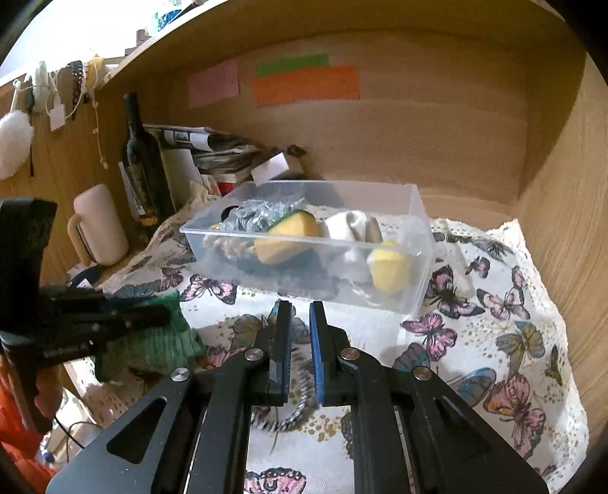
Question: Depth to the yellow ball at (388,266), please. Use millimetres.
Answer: 179 millimetres

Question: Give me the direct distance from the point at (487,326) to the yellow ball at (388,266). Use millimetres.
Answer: 125 millimetres

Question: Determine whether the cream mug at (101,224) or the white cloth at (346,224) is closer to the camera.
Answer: the white cloth

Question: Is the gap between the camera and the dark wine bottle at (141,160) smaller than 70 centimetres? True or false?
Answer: true

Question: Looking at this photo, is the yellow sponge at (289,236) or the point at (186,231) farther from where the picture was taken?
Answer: the point at (186,231)

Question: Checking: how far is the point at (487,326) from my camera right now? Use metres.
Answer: 0.161 metres

